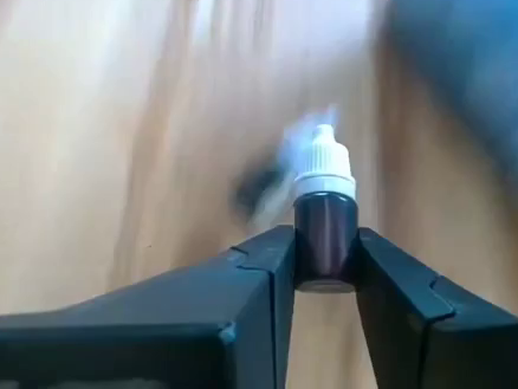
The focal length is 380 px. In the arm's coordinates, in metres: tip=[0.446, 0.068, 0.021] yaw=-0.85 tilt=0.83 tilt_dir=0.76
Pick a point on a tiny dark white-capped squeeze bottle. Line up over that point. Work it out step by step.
Tiny dark white-capped squeeze bottle: at (324, 214)
Going straight down, the gripper lands at: (327, 240)
Gap right in the image ≈ -0.002 m
Gap up in the image ≈ 0.001 m
Image right, in the arm's axes = (cos(yaw), sin(yaw)) = (cos(-0.85), sin(-0.85)) = (0.660, -0.751)
Image up, in the arm's axes = (-sin(yaw), cos(yaw)) = (0.751, 0.660)
Move = gap right × image right + gap up × image up = -0.002 × (0.660, -0.751) + 0.001 × (0.751, 0.660) = (-0.001, 0.002) m
New position = tip + move = (0.446, 0.068) + (-0.001, 0.002) = (0.445, 0.070) m
Distance to move = √((-0.001)² + 0.002²) = 0.002 m
Lined up before the move (within 0.02 m)? 0.002 < 0.02, so yes
